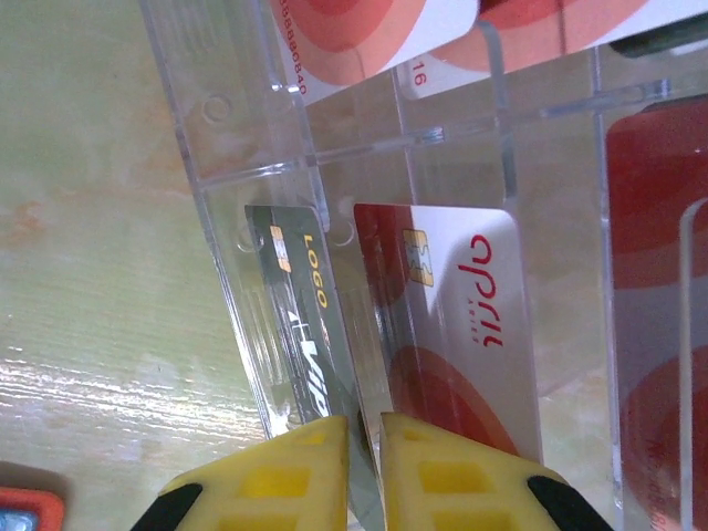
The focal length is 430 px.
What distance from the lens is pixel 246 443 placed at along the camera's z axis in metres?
0.143

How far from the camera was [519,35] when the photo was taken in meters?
0.062

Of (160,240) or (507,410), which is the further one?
(160,240)

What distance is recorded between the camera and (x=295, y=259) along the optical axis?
0.348ft

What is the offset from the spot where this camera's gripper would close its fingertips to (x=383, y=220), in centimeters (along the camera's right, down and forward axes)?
(0.4, -4.6, 0.1)

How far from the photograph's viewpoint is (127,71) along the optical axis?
0.114 m

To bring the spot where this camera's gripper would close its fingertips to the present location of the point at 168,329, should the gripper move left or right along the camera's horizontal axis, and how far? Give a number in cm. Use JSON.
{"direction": "left", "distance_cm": 5.9}

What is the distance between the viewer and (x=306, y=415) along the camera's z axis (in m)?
0.121

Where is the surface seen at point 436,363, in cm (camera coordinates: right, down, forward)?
(1.7, 2.0, 9.1)

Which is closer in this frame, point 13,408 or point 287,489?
point 287,489

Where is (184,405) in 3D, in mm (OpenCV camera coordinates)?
(-55, 44, 137)

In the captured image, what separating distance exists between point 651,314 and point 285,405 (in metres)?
0.109

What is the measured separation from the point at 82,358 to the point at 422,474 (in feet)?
0.363

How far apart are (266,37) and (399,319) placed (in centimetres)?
8.4

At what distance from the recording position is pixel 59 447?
0.133 metres

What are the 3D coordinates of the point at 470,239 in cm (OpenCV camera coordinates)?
(1.8, -0.4, 6.9)

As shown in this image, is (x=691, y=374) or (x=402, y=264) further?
(x=402, y=264)

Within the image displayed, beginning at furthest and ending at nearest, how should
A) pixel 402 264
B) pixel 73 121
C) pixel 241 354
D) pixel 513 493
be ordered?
pixel 241 354
pixel 73 121
pixel 402 264
pixel 513 493

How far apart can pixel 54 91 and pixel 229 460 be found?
0.106 meters

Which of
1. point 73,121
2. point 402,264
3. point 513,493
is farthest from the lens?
point 73,121

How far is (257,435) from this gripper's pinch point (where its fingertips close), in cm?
6.5

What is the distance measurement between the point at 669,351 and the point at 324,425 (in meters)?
0.062

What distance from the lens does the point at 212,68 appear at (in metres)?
0.117

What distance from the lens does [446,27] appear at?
0.060m

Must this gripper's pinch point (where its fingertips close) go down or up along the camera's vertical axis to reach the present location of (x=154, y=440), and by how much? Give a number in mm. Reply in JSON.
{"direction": "down", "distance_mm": 20}

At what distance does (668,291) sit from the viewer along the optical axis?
0.067 meters
